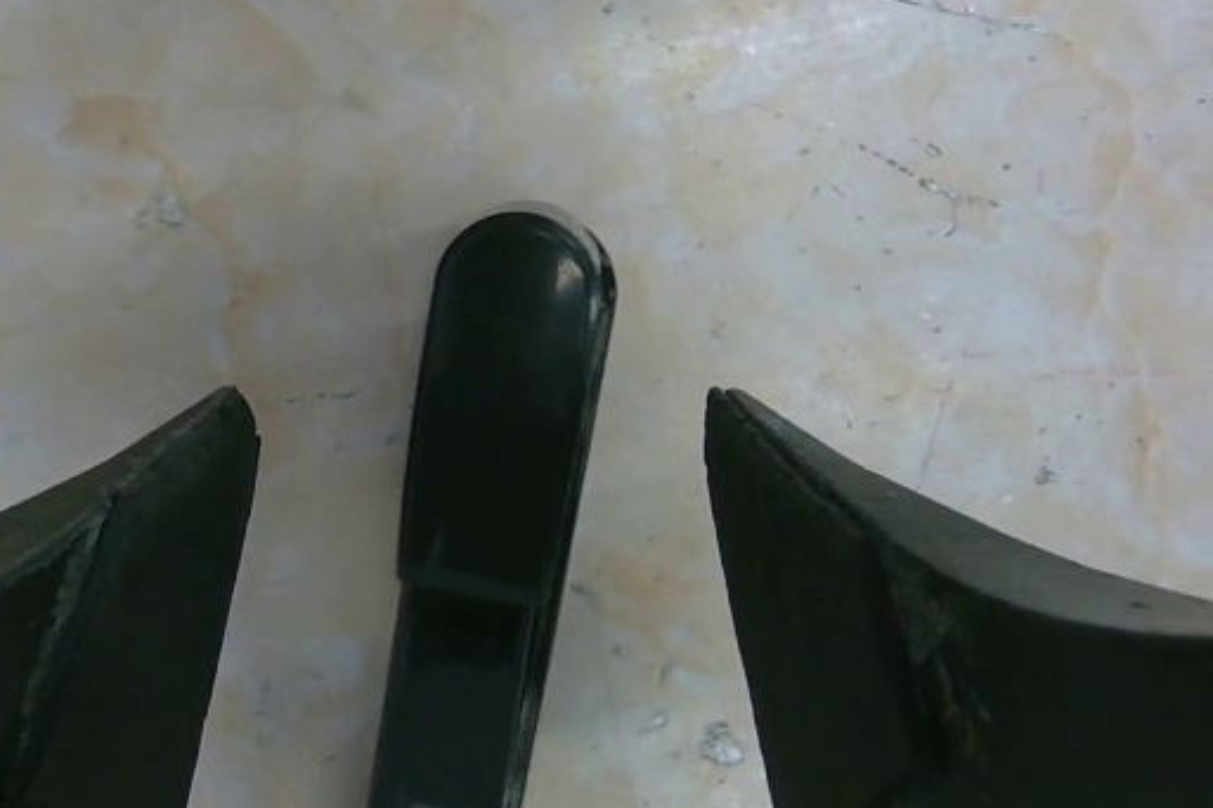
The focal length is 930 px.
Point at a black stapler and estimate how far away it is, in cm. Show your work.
Pixel: (493, 511)
Edges: (401, 529), (569, 556)
Size in pixels = sqrt((569 - 401)^2 + (556 - 529)^2) = 170 px
True size ≈ 2.8 cm
Depth = focal length * true size / size in pixels = 930 * 2.8 / 170 = 15.3 cm
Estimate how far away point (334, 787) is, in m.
0.202
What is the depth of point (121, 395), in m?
0.211
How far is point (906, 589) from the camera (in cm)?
7.7
